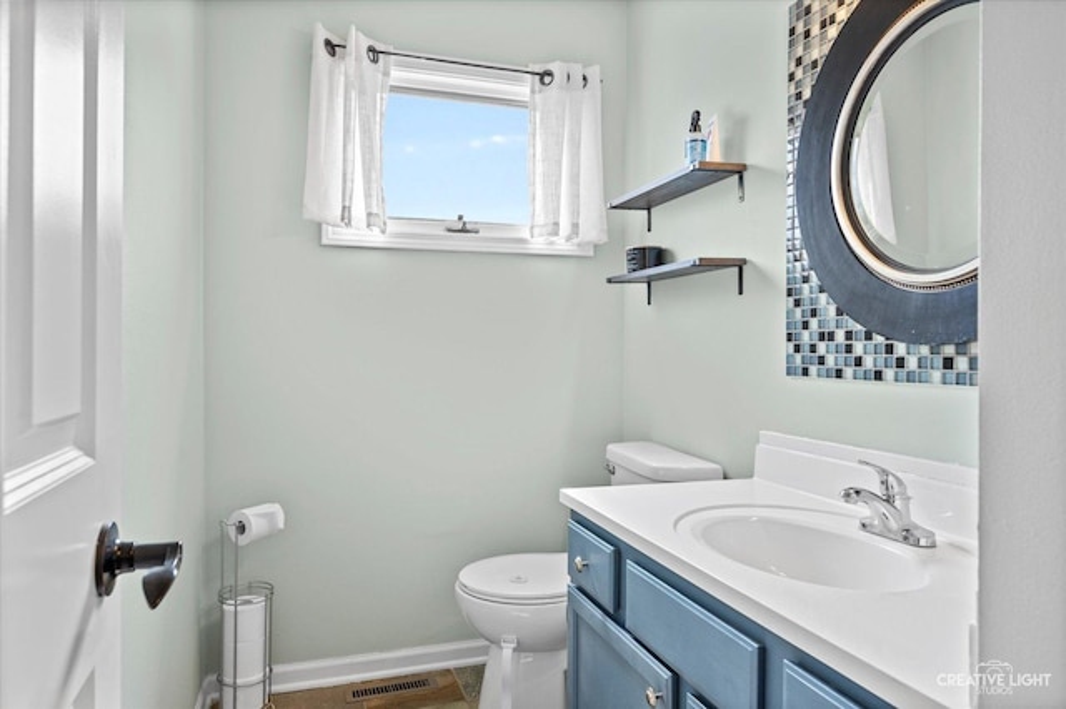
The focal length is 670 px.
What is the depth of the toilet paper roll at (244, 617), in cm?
215.8
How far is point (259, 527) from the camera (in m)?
2.182
